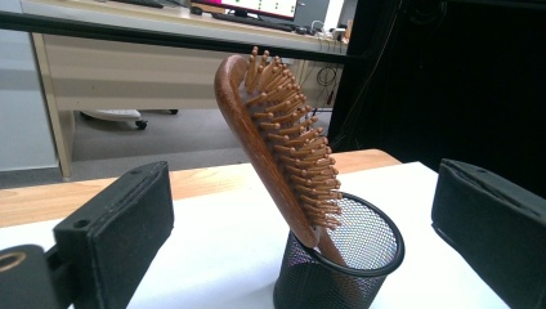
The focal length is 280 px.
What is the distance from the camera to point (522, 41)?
3.261 feet

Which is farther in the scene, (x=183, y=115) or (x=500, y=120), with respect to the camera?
(x=183, y=115)

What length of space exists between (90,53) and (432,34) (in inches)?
58.03

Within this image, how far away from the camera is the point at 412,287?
11.77 inches

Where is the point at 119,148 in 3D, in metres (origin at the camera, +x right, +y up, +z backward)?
(-0.855, 0.031, -1.537)

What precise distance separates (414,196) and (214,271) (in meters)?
0.353

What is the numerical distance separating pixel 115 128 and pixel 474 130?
1.918 metres

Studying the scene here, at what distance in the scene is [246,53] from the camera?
1.057 m

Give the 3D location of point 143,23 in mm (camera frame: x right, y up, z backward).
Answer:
(-498, 500, -1063)

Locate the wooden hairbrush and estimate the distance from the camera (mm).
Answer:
(283, 155), 148 mm

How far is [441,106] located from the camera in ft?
4.240

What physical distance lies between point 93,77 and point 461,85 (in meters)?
1.557

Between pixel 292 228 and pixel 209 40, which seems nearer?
pixel 292 228

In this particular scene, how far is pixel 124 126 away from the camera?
176.6 centimetres

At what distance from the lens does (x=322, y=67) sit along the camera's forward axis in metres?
1.616

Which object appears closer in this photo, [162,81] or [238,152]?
[162,81]

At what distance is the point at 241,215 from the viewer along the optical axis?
1.149ft

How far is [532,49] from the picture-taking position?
97.3 centimetres
